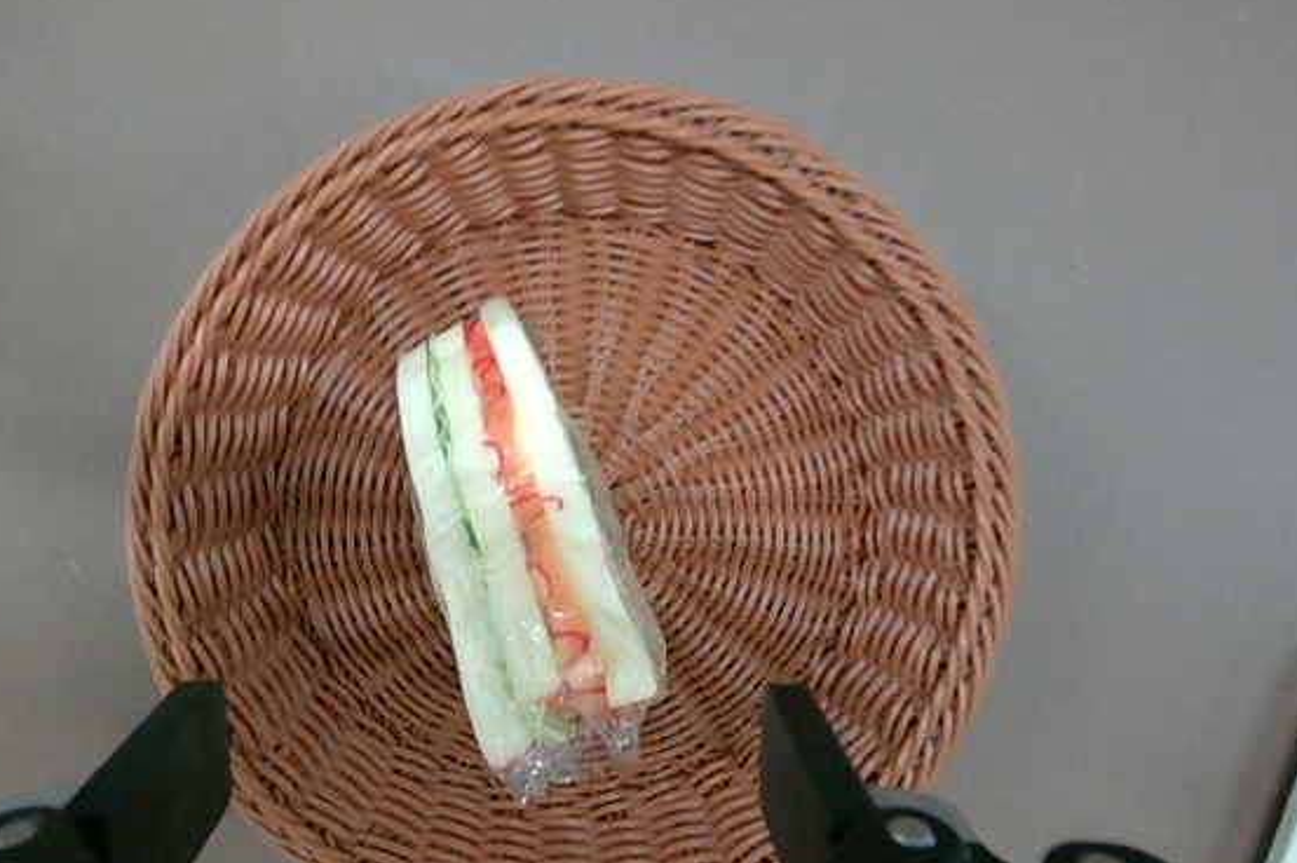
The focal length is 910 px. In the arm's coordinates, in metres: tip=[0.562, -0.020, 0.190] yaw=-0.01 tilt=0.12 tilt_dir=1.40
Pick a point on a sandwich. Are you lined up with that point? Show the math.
Sandwich: pixel (524, 538)
Going straight down, the gripper lands at: (516, 595)
Gap right in the image ~ 0.002 m
Gap up in the image ~ 0.012 m
Image right, in the arm's axes = (cos(yaw), sin(yaw)) = (cos(-0.01), sin(-0.01)) = (1.000, -0.010)
Image up, in the arm's axes = (-sin(yaw), cos(yaw)) = (0.010, 1.000)
Move = gap right * image right + gap up * image up = 0.002 * (1.000, -0.010) + 0.012 * (0.010, 1.000) = (0.002, 0.012) m
Goal = tip + move = (0.562, -0.020) + (0.002, 0.012) = (0.564, -0.008) m
Distance to move = sqrt(0.002**2 + 0.012**2) = 0.012 m
Lined up (within 0.02 m)? 0.012 < 0.02, so yes
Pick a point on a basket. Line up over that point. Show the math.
Basket: pixel (845, 327)
Going straight down, the gripper lands at: (516, 595)
Gap right in the image ~ 0.114 m
Gap up in the image ~ 0.072 m
Image right, in the arm's axes = (cos(yaw), sin(yaw)) = (cos(-0.01), sin(-0.01)) = (1.000, -0.010)
Image up, in the arm's axes = (-sin(yaw), cos(yaw)) = (0.010, 1.000)
Move = gap right * image right + gap up * image up = 0.114 * (1.000, -0.010) + 0.072 * (0.010, 1.000) = (0.115, 0.071) m
Goal = tip + move = (0.562, -0.020) + (0.115, 0.071) = (0.677, 0.051) m
Distance to move = sqrt(0.115**2 + 0.071**2) = 0.135 m
Already lined up (within 0.02 m)? 0.135 >= 0.02, so no
